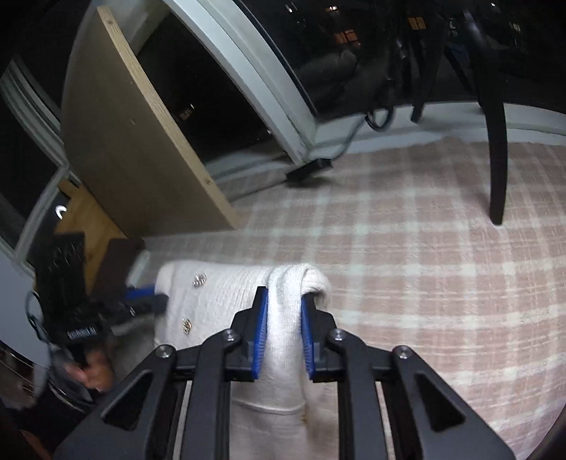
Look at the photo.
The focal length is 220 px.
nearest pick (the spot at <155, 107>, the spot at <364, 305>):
the spot at <364, 305>
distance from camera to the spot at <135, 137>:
9 inches
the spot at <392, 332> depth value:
5 inches
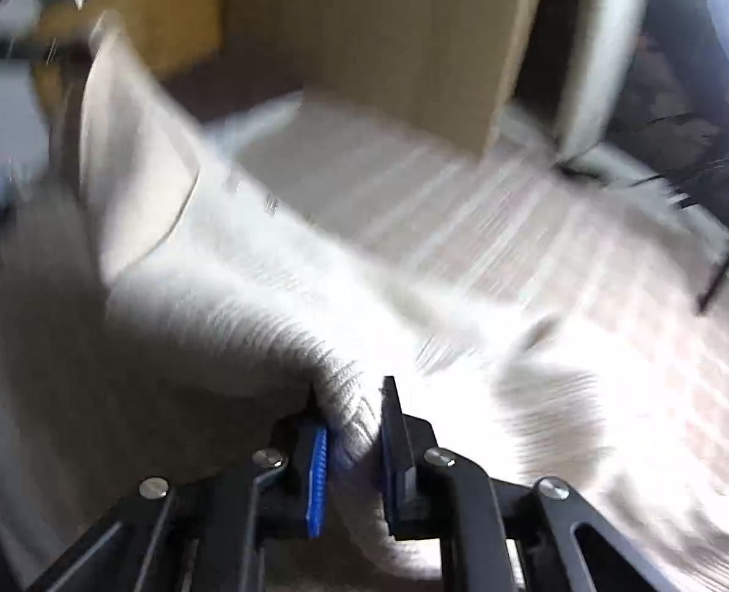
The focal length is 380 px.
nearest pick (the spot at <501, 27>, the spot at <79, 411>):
the spot at <79, 411>
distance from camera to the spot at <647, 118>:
14 inches
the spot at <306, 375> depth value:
4 inches
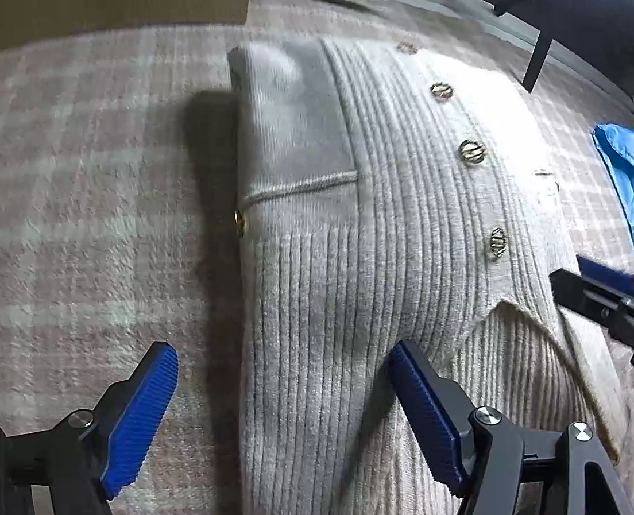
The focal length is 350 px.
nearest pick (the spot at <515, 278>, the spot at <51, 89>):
the spot at <515, 278>
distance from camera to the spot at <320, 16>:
10 inches
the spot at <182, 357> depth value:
5 inches
